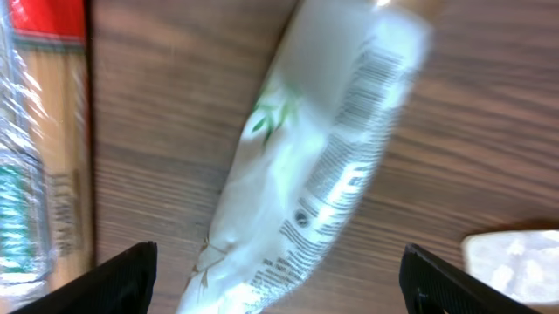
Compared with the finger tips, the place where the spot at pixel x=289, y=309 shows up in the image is lower.
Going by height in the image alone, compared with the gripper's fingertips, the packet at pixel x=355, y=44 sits higher.
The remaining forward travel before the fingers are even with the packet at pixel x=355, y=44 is 0.034 meters.
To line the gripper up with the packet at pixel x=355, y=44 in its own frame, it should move 0.027 meters right and 0.066 meters up.
